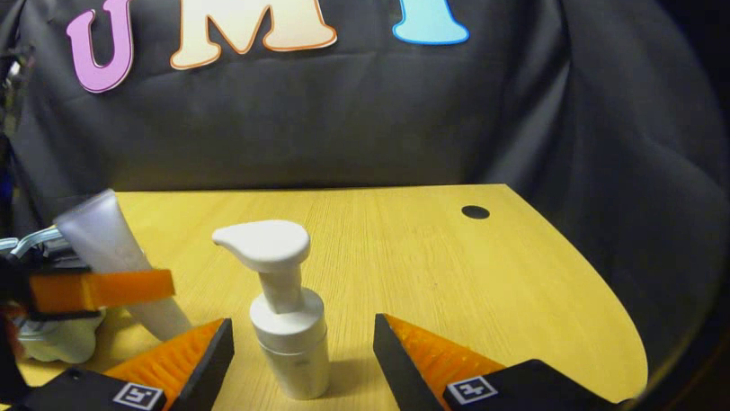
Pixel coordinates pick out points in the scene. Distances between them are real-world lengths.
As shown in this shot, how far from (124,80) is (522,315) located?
3.142ft

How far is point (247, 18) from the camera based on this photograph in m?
0.474

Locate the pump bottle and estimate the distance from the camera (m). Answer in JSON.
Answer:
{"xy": [284, 316], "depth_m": 0.149}

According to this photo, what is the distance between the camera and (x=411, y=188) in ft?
2.214

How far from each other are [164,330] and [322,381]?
0.498ft

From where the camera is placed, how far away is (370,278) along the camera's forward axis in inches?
15.22

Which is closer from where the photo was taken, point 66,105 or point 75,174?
point 66,105

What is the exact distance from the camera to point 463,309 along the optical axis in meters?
0.324

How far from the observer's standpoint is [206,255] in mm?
417

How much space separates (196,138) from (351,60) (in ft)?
1.358

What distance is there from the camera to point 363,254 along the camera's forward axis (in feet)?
1.446

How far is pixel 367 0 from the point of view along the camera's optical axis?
0.495 m

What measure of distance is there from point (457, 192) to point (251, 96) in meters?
0.530

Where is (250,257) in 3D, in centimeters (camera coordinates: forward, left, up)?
(12.4, 5.3, -2.8)

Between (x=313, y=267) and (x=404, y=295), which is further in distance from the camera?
(x=313, y=267)

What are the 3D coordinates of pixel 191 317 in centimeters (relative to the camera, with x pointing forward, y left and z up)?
(28.8, 21.0, -16.6)

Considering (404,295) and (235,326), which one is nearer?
(235,326)

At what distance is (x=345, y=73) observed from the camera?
554 millimetres
